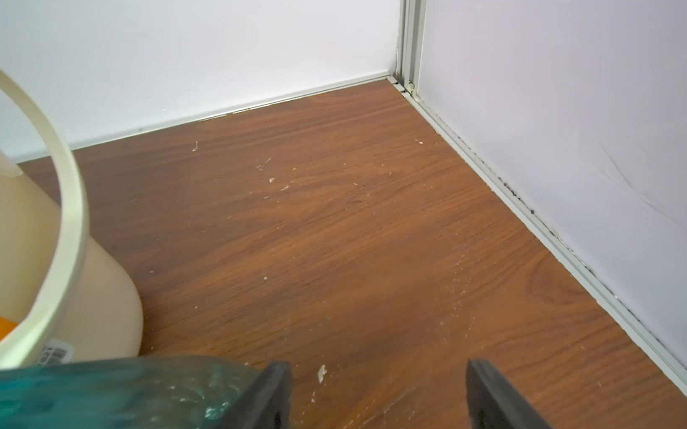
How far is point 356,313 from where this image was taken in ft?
0.781

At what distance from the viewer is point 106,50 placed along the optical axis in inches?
14.65

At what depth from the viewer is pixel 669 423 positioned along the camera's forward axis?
0.578ft

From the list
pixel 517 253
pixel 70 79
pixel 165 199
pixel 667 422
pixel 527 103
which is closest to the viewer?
pixel 667 422

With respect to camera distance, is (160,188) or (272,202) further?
(160,188)

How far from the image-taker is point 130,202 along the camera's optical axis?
336 mm

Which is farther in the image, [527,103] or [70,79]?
[70,79]

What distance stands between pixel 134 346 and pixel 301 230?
0.503 ft

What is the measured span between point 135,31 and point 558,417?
0.561 m

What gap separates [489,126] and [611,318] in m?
0.235

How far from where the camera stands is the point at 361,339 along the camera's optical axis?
8.84 inches

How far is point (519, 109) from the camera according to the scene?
304 mm

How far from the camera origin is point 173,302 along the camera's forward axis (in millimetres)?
255

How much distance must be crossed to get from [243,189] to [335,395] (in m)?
0.231

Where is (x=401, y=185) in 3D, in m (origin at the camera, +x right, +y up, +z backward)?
(0.072, 0.033, -0.336)

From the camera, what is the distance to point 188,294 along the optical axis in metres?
0.259

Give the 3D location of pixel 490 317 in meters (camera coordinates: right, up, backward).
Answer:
(0.125, -0.081, -0.230)

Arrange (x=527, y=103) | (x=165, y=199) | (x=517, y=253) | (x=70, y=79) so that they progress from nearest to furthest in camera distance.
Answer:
(x=517, y=253) → (x=527, y=103) → (x=165, y=199) → (x=70, y=79)

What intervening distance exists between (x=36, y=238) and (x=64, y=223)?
0.025 meters

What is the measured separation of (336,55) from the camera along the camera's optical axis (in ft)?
1.545

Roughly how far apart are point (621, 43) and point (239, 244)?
361 mm

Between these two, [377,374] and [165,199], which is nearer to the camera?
[377,374]

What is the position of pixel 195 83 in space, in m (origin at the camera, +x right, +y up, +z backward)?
(-0.213, 0.178, -0.428)
